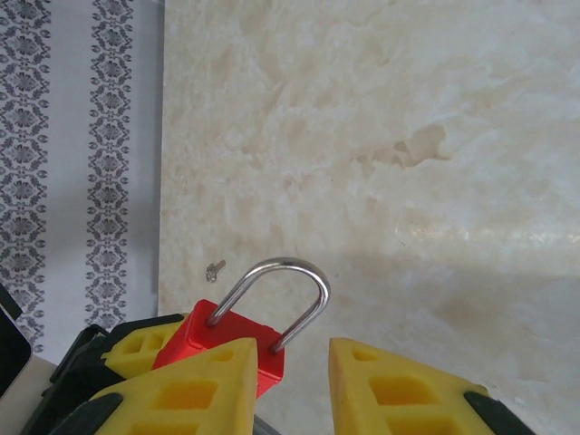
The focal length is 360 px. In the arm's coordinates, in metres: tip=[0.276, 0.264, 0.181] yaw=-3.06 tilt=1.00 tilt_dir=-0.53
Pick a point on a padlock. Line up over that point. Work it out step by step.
Padlock: at (212, 325)
Where the gripper would land: (527, 293)
Offset right in the image ≈ -0.042 m
Offset up in the image ≈ 0.000 m
Image right, in the arm's axes = (cos(yaw), sin(yaw)) = (cos(-3.06), sin(-3.06)) = (-0.997, -0.082)
Image up, in the arm's axes = (-sin(yaw), cos(yaw)) = (0.082, -0.997)
Move = offset right × image right + offset up × image up = -0.042 × (-0.997, -0.082) + 0.000 × (0.082, -0.997) = (0.042, 0.003) m
Goal = tip + move = (0.276, 0.264) + (0.042, 0.003) = (0.318, 0.267) m
Length of the move = √(0.042² + 0.003²) = 0.042 m
Already lined up (within 0.02 m)? 0.042 ≥ 0.02, so no
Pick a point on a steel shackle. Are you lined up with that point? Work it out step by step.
Steel shackle: at (293, 265)
Where the gripper would land: (527, 293)
Offset right in the image ≈ -0.013 m
Offset up in the image ≈ 0.022 m
Image right, in the arm's axes = (cos(yaw), sin(yaw)) = (cos(-3.06), sin(-3.06)) = (-0.997, -0.082)
Image up, in the arm's axes = (-sin(yaw), cos(yaw)) = (0.082, -0.997)
Move = offset right × image right + offset up × image up = -0.013 × (-0.997, -0.082) + 0.022 × (0.082, -0.997) = (0.015, -0.021) m
Goal = tip + move = (0.276, 0.264) + (0.015, -0.021) = (0.291, 0.243) m
Length of the move = √(0.015² + (-0.021)²) = 0.026 m
Lined up (within 0.02 m)? 0.026 ≥ 0.02, so no
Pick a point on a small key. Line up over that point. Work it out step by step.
Small key: at (212, 269)
Where the gripper would land: (527, 293)
Offset right in the image ≈ -0.376 m
Offset up in the image ≈ -0.008 m (as if seen from straight overhead; perspective puts the point's pixel above the landing spot)
Image right, in the arm's axes = (cos(yaw), sin(yaw)) = (cos(-3.06), sin(-3.06)) = (-0.997, -0.082)
Image up, in the arm's axes = (-sin(yaw), cos(yaw)) = (0.082, -0.997)
Move = offset right × image right + offset up × image up = -0.376 × (-0.997, -0.082) + (-0.008) × (0.082, -0.997) = (0.374, 0.039) m
Goal = tip + move = (0.276, 0.264) + (0.374, 0.039) = (0.650, 0.303) m
Length of the move = √(0.374² + 0.039²) = 0.376 m
Already lined up (within 0.02 m)? 0.376 ≥ 0.02, so no
